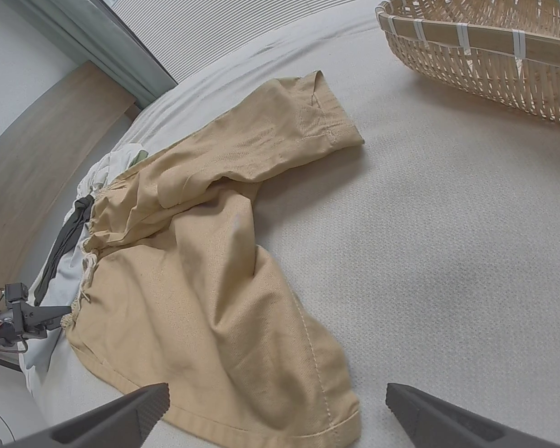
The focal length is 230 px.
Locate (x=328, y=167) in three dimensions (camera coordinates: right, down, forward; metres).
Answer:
(0.038, -0.046, 0.187)

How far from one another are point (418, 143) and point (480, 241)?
0.087 meters

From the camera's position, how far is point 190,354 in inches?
5.76

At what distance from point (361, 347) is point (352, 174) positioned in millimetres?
118

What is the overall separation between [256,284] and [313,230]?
63 mm

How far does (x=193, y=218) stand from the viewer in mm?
189

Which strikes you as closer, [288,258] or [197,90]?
[288,258]

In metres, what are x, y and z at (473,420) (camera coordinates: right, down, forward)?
(0.056, 0.052, 0.039)

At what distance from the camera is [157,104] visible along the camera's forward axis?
1.031m

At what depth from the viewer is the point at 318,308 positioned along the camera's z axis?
0.125 metres

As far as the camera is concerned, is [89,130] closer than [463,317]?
No

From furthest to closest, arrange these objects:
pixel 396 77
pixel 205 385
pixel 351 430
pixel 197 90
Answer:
pixel 197 90 > pixel 396 77 > pixel 205 385 > pixel 351 430

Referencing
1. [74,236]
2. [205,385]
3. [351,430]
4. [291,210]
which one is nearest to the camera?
[351,430]

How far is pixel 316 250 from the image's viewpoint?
0.149m

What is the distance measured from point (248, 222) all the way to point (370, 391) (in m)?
0.114

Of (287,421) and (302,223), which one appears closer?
(287,421)

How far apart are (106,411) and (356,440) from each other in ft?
0.340

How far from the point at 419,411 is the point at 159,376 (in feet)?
0.602

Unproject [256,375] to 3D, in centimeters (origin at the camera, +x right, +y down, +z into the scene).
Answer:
(-1.1, 6.9, 9.3)

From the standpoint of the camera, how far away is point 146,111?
44.09 inches

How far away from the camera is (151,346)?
17.2 centimetres

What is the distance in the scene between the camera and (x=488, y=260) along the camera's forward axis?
9.2cm

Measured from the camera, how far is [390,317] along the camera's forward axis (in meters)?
0.103
